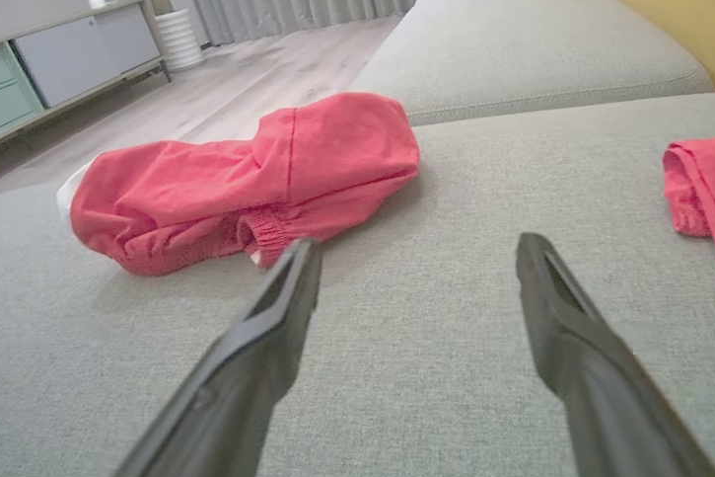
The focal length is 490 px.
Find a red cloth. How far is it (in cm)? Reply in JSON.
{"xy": [181, 203], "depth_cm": 31.0}
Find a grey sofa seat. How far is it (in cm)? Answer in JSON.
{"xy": [515, 40], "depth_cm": 78.1}
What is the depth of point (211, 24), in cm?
399.0
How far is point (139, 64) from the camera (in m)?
2.799
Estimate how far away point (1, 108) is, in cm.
199.4
